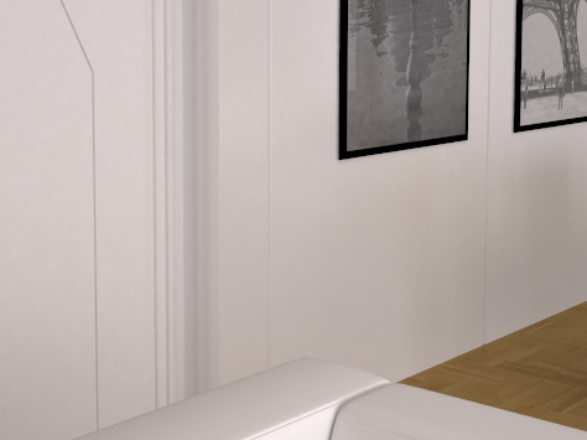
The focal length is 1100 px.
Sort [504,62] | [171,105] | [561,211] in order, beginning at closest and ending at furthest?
[171,105]
[504,62]
[561,211]

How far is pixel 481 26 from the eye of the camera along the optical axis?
4313 mm

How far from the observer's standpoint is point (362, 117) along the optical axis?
150 inches

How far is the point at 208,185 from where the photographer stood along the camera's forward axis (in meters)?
3.41

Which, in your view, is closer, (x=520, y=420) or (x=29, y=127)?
(x=520, y=420)

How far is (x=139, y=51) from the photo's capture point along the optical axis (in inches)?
129

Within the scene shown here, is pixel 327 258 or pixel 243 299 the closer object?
pixel 243 299

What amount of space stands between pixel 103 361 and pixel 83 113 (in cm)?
74

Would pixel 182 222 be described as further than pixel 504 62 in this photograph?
No

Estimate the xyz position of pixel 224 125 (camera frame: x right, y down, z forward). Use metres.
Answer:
(-0.21, -0.29, 3.36)

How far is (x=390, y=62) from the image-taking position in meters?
3.89

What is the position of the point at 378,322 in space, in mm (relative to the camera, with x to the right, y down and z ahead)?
(311, 373, 4053)

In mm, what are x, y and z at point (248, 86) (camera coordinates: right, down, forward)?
(-140, -414, 3406)

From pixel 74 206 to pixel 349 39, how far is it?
43.7 inches

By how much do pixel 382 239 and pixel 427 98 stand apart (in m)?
0.56

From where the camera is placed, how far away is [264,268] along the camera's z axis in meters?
3.57

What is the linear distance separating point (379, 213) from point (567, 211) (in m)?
1.42

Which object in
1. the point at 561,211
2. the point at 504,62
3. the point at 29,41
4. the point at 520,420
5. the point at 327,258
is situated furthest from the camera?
the point at 561,211

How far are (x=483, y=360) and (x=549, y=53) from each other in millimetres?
1359

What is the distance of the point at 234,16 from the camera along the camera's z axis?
3324 mm

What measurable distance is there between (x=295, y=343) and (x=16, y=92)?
1284mm

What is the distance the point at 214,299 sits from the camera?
346 centimetres

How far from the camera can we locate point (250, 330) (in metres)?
3.56
